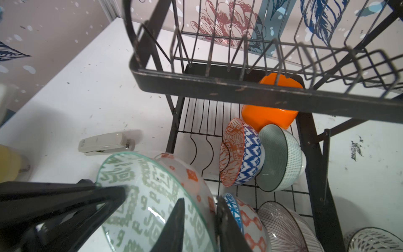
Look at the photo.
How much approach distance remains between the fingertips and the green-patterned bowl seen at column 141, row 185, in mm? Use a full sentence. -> Moving straight along its axis, the tool tip reaches the level of the green-patterned bowl seen at column 141, row 185 after 32 millimeters.
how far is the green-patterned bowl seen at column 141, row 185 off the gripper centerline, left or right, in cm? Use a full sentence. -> The horizontal offset in the image from the tool tip to the green-patterned bowl seen at column 141, row 185 is 5.3 centimeters to the left.
